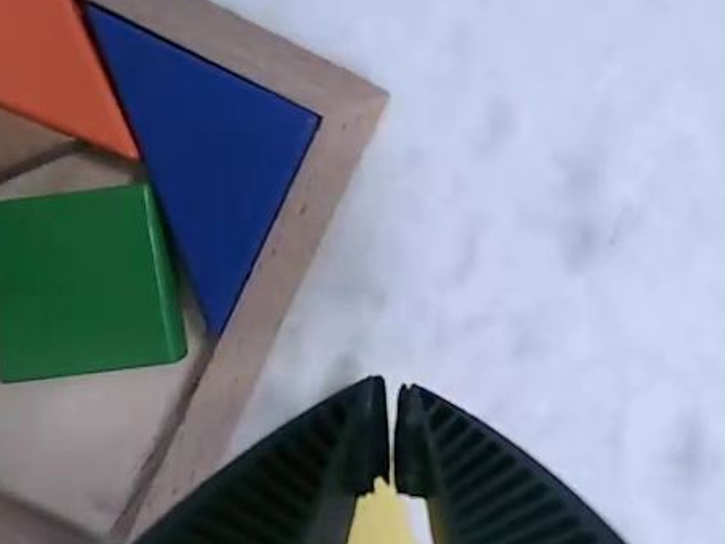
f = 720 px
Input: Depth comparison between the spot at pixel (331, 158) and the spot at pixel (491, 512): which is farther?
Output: Probably the spot at pixel (331, 158).
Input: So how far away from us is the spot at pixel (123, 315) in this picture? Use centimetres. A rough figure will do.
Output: 14 centimeters from the camera.
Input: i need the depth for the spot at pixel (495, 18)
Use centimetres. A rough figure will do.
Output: The depth is 14 centimeters.
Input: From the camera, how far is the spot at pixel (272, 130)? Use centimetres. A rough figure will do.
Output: About 14 centimeters from the camera.
